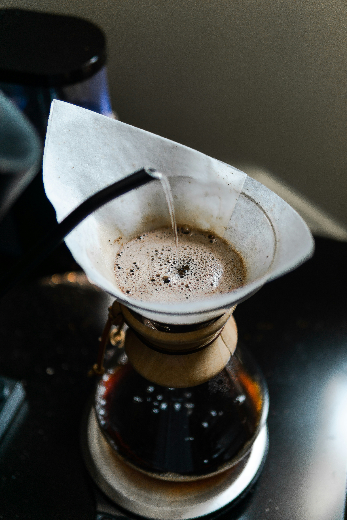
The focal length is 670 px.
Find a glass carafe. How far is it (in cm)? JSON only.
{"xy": [182, 418], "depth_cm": 48.7}
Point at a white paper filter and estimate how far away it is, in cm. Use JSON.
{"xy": [145, 206], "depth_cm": 47.6}
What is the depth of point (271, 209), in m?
0.430
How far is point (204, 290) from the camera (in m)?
0.446
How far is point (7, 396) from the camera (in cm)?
58.2
